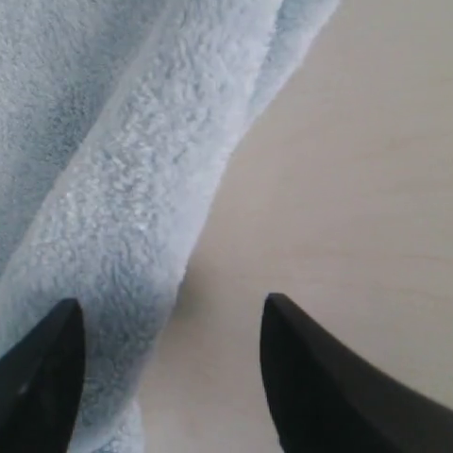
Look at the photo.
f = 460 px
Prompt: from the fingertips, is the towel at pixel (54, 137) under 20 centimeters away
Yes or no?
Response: yes

